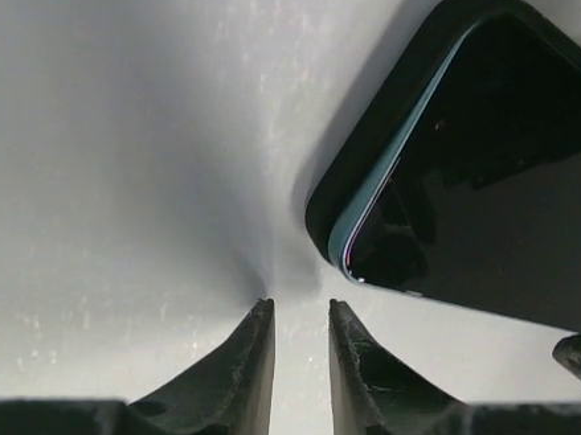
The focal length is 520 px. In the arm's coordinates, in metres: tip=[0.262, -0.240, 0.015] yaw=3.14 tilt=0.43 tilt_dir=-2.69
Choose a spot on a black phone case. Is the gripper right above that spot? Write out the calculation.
Black phone case: at (475, 3)
Where the gripper would land: (294, 300)
Offset right in the image ~ 0.038 m
Offset up in the image ~ 0.081 m
Image right, in the arm's axes = (cos(yaw), sin(yaw)) = (cos(3.14), sin(3.14)) = (-1.000, 0.002)
Image up, in the arm's axes = (-sin(yaw), cos(yaw)) = (-0.002, -1.000)
Move = offset right * image right + offset up * image up = 0.038 * (-1.000, 0.002) + 0.081 * (-0.002, -1.000) = (-0.038, -0.081) m
New position = tip + move = (0.262, -0.240) + (-0.038, -0.081) = (0.224, -0.321) m
Distance to move = sqrt((-0.038)**2 + (-0.081)**2) = 0.089 m
Lined up (within 0.02 m)? 0.089 >= 0.02, so no
